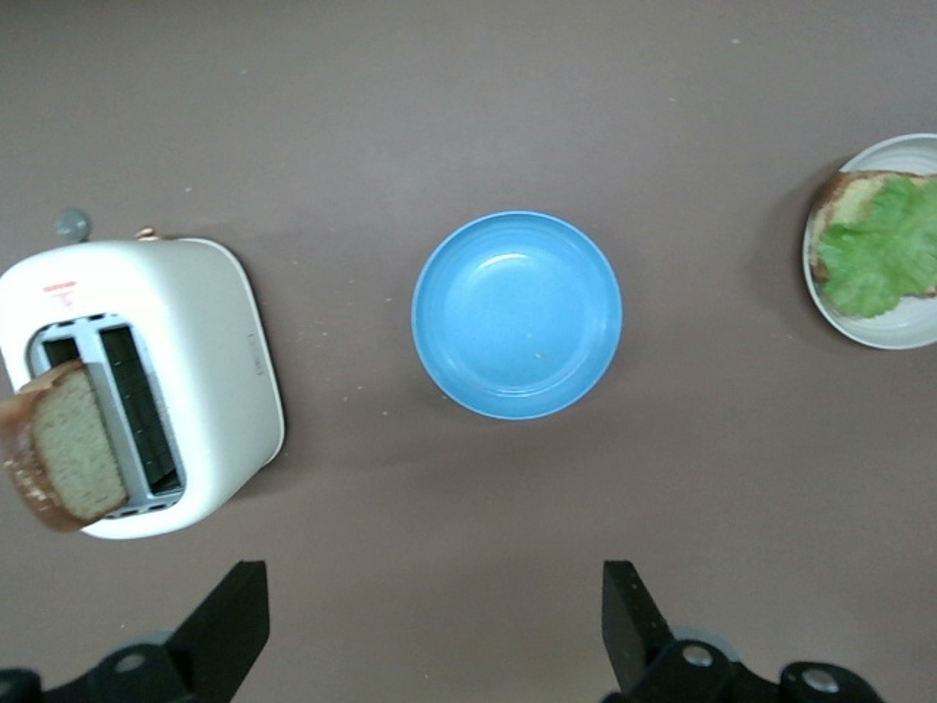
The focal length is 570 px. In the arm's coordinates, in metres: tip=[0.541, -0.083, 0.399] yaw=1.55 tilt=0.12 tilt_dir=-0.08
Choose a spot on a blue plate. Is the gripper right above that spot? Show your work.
Blue plate: pixel (519, 315)
Going straight down, the gripper lands at: (465, 334)
Offset right in the image ≈ 0.053 m
Offset up in the image ≈ 0.018 m
Image right, in the arm's axes = (cos(yaw), sin(yaw)) = (cos(1.55), sin(1.55)) = (0.021, 1.000)
Image up, in the arm's axes = (-sin(yaw), cos(yaw)) = (-1.000, 0.021)
Move = offset right × image right + offset up × image up = 0.053 × (0.021, 1.000) + 0.018 × (-1.000, 0.021) = (-0.017, 0.053) m
Target = tip + move = (0.541, -0.083) + (-0.017, 0.053) = (0.524, -0.030) m
Distance to move = √((-0.017)² + 0.053²) = 0.056 m
Lined up (within 0.02 m)? 0.056 ≥ 0.02, so no
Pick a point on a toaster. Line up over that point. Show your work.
Toaster: pixel (154, 311)
Going straight down, the gripper lands at: (465, 334)
Offset right in the image ≈ -0.217 m
Offset up in the image ≈ 0.049 m
Image right, in the arm's axes = (cos(yaw), sin(yaw)) = (cos(1.55), sin(1.55)) = (0.021, 1.000)
Image up, in the arm's axes = (-sin(yaw), cos(yaw)) = (-1.000, 0.021)
Move = offset right × image right + offset up × image up = -0.217 × (0.021, 1.000) + 0.049 × (-1.000, 0.021) = (-0.054, -0.216) m
Target = tip + move = (0.541, -0.083) + (-0.054, -0.216) = (0.487, -0.299) m
Distance to move = √((-0.054)² + (-0.216)²) = 0.223 m
Lined up before moving (within 0.02 m)? 0.223 ≥ 0.02, so no
